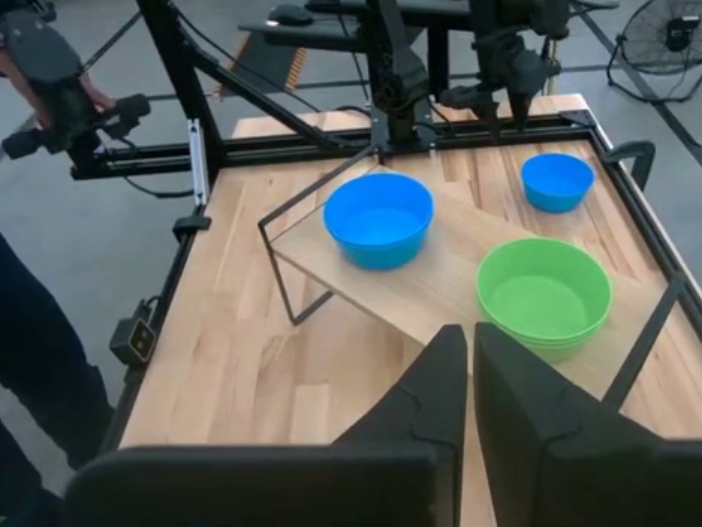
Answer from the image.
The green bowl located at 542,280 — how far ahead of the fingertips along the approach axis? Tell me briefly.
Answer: Roughly 35.0 centimeters.
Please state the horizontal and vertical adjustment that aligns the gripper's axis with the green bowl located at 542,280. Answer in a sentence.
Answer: It's 10.6 centimeters right and 13.3 centimeters down in the gripper's frame.
